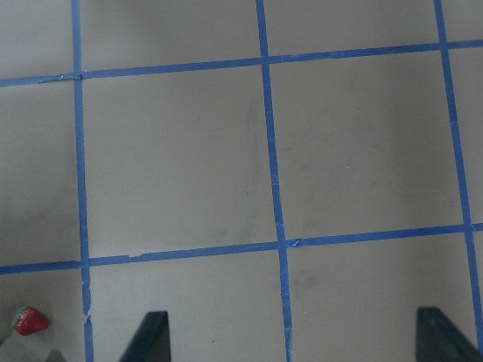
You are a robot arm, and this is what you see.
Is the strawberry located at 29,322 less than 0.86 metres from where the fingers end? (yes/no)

Yes

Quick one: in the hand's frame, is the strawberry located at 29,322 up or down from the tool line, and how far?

0.149 metres down

